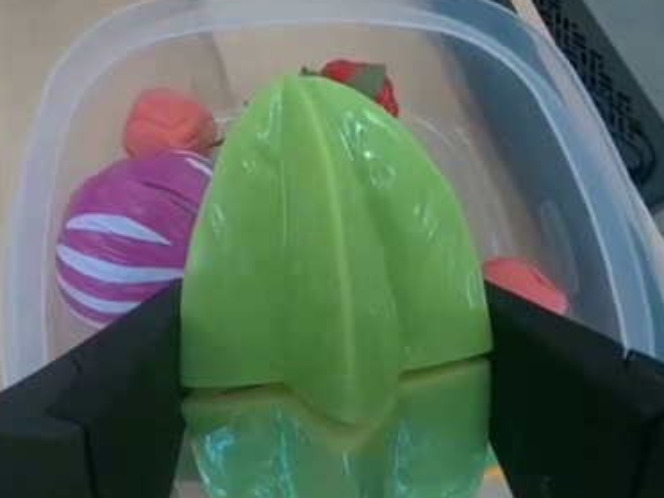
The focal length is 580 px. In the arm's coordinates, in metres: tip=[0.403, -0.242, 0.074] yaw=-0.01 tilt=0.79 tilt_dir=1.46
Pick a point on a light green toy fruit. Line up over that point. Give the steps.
Light green toy fruit: at (334, 309)
Where the gripper would land: (327, 299)
Error right in the picture ≈ -0.004 m
Error up in the picture ≈ -0.008 m
Picture right, in the arm's axes = (cos(yaw), sin(yaw)) = (cos(-0.01), sin(-0.01)) = (1.000, -0.010)
Picture up, in the arm's axes = (-sin(yaw), cos(yaw)) = (0.010, 1.000)
Move = error right × picture right + error up × picture up = -0.004 × (1.000, -0.010) + (-0.008) × (0.010, 1.000) = (-0.004, -0.008) m
Target = tip + move = (0.403, -0.242) + (-0.004, -0.008) = (0.399, -0.250) m
Distance to move = √((-0.004)² + (-0.008)²) = 0.009 m
Lined up already (within 0.02 m)? 0.009 < 0.02, so yes
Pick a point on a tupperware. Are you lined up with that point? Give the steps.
Tupperware: at (502, 118)
Where the gripper would land: (327, 299)
Error right in the picture ≈ 0.074 m
Error up in the picture ≈ 0.080 m
Picture right, in the arm's axes = (cos(yaw), sin(yaw)) = (cos(-0.01), sin(-0.01)) = (1.000, -0.010)
Picture up, in the arm's axes = (-sin(yaw), cos(yaw)) = (0.010, 1.000)
Move = error right × picture right + error up × picture up = 0.074 × (1.000, -0.010) + 0.080 × (0.010, 1.000) = (0.075, 0.079) m
Target = tip + move = (0.403, -0.242) + (0.075, 0.079) = (0.478, -0.163) m
Distance to move = √(0.075² + 0.079²) = 0.109 m
Lined up (within 0.02 m)? 0.109 ≥ 0.02, so no
